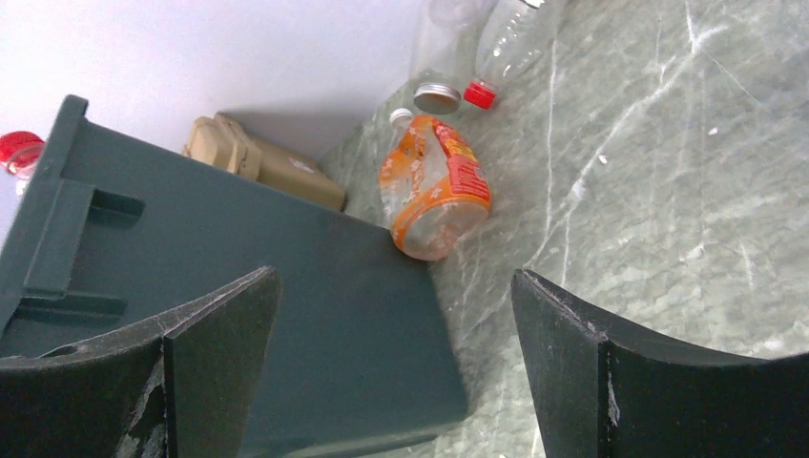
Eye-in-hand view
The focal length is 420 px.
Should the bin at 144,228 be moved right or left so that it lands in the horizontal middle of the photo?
right
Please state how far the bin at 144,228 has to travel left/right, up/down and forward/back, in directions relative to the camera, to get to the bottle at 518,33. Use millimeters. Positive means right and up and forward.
+275, +187, +132
